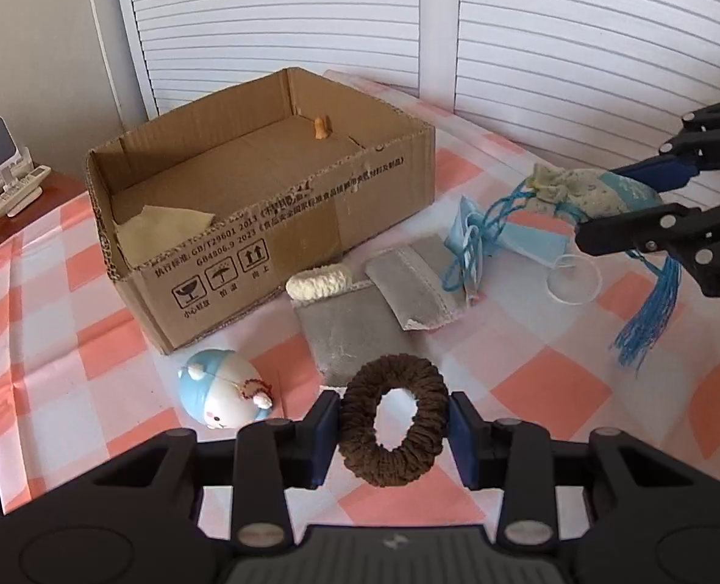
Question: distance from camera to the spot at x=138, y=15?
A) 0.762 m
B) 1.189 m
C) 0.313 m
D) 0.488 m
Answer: A)

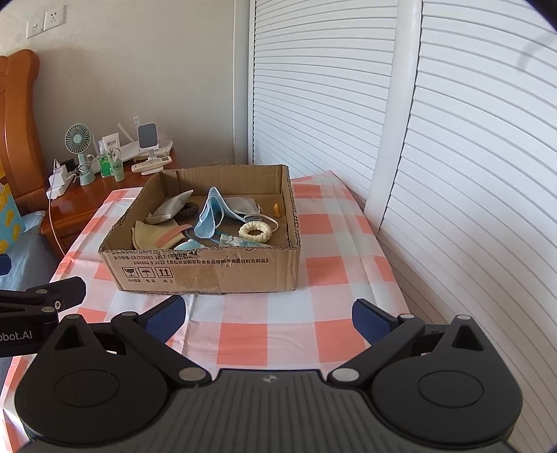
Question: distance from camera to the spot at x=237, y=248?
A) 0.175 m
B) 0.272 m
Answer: B)

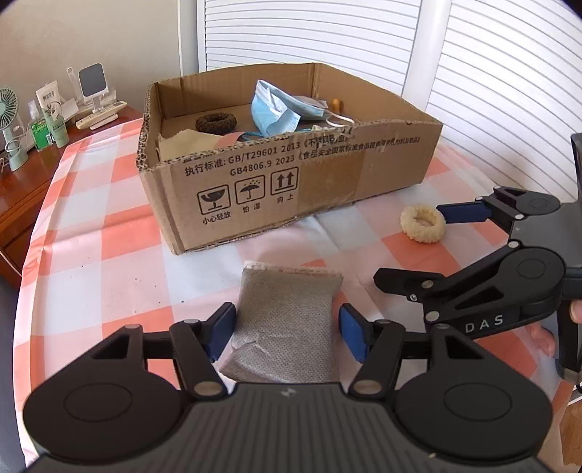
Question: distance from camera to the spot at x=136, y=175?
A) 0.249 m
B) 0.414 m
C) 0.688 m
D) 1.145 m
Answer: A)

